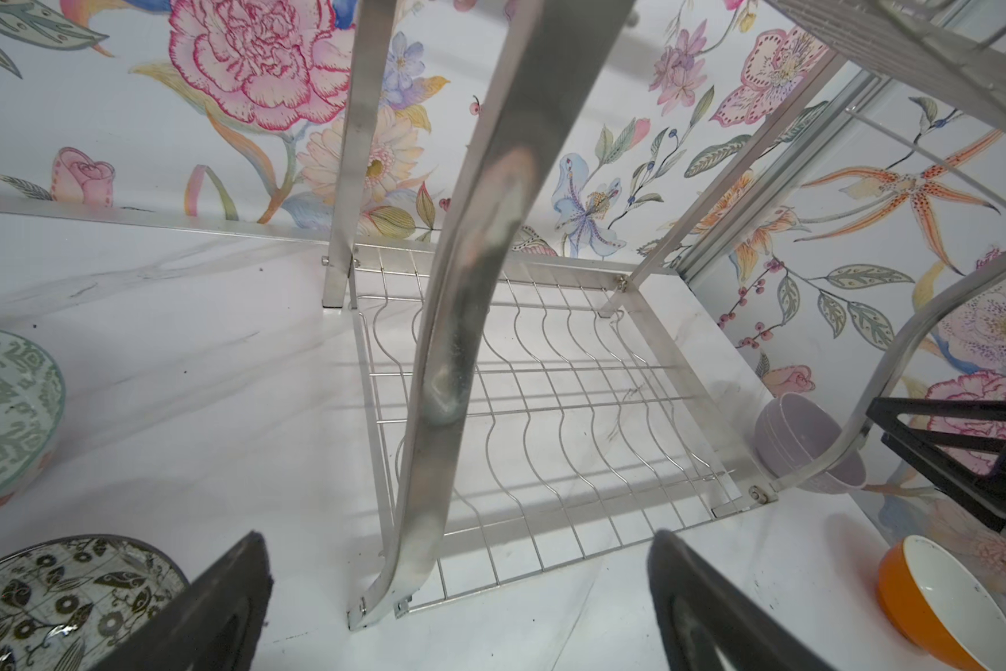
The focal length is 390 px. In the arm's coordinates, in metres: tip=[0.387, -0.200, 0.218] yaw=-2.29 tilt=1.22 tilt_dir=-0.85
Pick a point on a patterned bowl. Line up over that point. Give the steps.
Patterned bowl: pixel (27, 620)
Spot straight below the gripper: (339, 651)
Gap right in the image: about -0.155 m
Gap up in the image: about 0.007 m
Image right, in the arm's axes = (cos(yaw), sin(yaw)) = (cos(-2.29), sin(-2.29)) = (-0.659, -0.752)
Image up, in the arm's axes = (-sin(yaw), cos(yaw)) = (0.752, -0.659)
Move = gap right * image right + gap up * image up = -0.155 * (-0.659, -0.752) + 0.007 * (0.752, -0.659) = (0.107, 0.112) m
Goal = tip + move = (0.387, -0.200) + (0.107, 0.112) = (0.494, -0.088) m
Distance to move = sqrt(0.107^2 + 0.112^2) = 0.155 m
Lined up before the move (within 0.02 m)? 0.155 >= 0.02, so no
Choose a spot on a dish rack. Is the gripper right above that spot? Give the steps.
Dish rack: pixel (555, 440)
Spot straight below the gripper: (339, 651)
Gap right in the image: about 0.185 m
Gap up in the image: about 0.164 m
Image right, in the arm's axes = (cos(yaw), sin(yaw)) = (cos(-2.29), sin(-2.29)) = (-0.659, -0.752)
Image up, in the arm's axes = (-sin(yaw), cos(yaw)) = (0.752, -0.659)
Move = gap right * image right + gap up * image up = 0.185 * (-0.659, -0.752) + 0.164 * (0.752, -0.659) = (0.001, -0.247) m
Goal = tip + move = (0.387, -0.200) + (0.001, -0.247) = (0.388, -0.447) m
Distance to move = sqrt(0.001^2 + (-0.247)^2) = 0.247 m
Lined up (within 0.02 m)? 0.247 >= 0.02, so no
